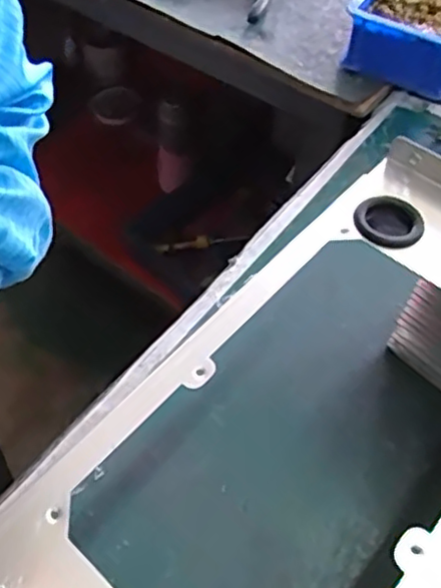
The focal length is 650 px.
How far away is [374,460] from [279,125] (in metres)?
0.774

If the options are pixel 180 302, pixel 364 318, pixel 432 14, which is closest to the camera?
pixel 364 318

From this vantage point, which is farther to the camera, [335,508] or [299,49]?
[299,49]

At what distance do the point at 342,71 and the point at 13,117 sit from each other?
33.0 cm

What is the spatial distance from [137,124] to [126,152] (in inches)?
2.13

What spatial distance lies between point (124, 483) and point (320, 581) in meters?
0.106

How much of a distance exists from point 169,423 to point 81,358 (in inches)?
34.73

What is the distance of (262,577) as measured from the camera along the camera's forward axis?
326 mm

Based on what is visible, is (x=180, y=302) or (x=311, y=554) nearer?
(x=311, y=554)

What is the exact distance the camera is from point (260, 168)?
42.96 inches

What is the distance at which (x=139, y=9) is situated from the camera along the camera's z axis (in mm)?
598

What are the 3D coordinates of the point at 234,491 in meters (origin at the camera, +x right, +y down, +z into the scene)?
(0.006, 0.099, 0.343)

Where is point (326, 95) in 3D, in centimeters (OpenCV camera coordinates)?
(8.7, -16.5, 53.5)

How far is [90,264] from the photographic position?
1110mm

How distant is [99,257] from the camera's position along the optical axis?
3.577 feet

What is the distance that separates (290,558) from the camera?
32.8cm

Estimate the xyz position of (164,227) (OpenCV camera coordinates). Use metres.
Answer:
(-0.100, -0.119, 1.144)

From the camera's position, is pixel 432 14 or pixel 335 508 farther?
pixel 432 14

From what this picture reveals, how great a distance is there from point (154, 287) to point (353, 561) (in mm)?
742

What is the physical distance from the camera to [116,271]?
1.082 meters

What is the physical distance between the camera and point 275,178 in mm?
1082

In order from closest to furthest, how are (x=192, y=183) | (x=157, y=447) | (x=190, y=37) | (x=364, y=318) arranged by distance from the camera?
(x=157, y=447), (x=364, y=318), (x=190, y=37), (x=192, y=183)

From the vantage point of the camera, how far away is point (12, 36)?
29.0cm
